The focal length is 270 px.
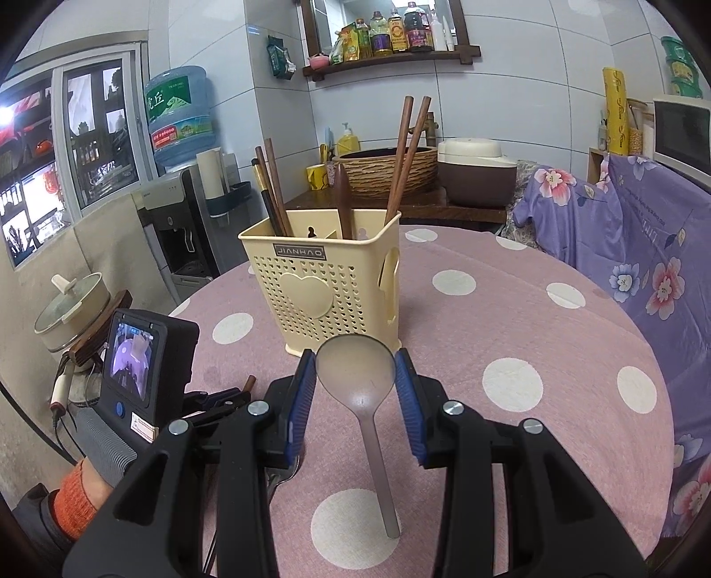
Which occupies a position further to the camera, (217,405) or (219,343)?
(219,343)

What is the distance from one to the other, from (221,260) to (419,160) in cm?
78.9

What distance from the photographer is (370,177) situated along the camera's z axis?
792mm

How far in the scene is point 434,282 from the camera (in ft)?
1.345

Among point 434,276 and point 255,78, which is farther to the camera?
point 255,78

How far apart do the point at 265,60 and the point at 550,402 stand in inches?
49.45

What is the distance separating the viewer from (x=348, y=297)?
0.743 feet

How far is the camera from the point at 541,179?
0.603m

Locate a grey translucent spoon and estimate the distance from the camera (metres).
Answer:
(360, 378), 0.123 metres

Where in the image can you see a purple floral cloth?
(640, 249)

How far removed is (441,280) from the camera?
1.344 ft

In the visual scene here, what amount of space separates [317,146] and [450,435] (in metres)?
1.361

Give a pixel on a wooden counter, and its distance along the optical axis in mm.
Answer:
(445, 200), 771 mm

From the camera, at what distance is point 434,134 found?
0.950 m

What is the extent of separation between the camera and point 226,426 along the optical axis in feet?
0.225

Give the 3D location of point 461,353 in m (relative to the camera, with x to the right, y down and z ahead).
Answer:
(0.119, 0.074, 0.283)

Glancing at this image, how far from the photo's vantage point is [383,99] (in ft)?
3.241

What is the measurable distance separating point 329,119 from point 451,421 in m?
1.342

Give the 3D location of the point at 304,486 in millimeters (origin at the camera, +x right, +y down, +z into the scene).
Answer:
(-42, 165, 180)

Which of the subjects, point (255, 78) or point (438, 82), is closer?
point (255, 78)

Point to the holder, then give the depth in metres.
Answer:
[329, 285], 0.224 metres
